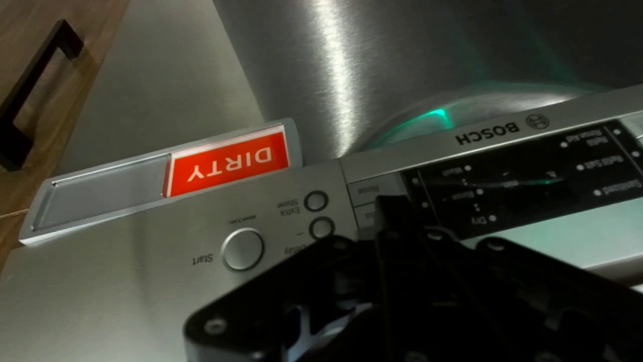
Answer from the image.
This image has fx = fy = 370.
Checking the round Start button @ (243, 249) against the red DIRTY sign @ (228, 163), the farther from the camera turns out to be the red DIRTY sign.
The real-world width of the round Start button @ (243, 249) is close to 2.2 cm.
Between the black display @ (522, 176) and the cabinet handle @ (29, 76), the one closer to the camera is the black display.
